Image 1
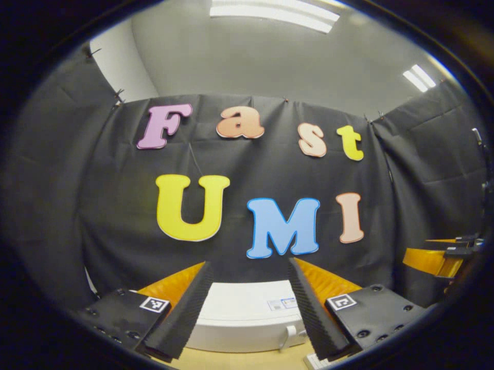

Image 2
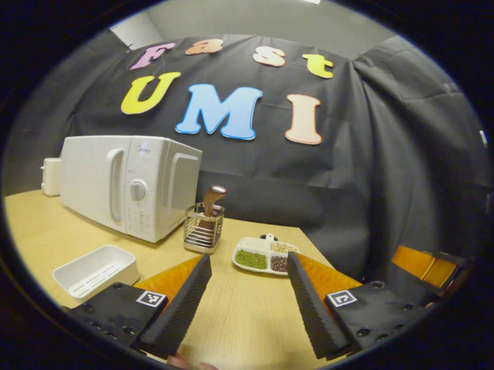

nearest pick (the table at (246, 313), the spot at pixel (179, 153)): the table at (246, 313)
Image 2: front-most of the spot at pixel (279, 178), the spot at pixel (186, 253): the spot at pixel (186, 253)
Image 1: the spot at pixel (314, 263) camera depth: 0.68 m
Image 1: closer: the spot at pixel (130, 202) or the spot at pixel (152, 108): the spot at pixel (130, 202)
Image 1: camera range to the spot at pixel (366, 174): 0.87 m
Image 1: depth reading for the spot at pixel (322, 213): 0.76 m
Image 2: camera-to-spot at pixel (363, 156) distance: 0.64 m
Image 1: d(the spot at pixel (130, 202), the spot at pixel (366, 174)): 1.36 m
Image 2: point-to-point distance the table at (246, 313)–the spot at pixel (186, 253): 0.22 m
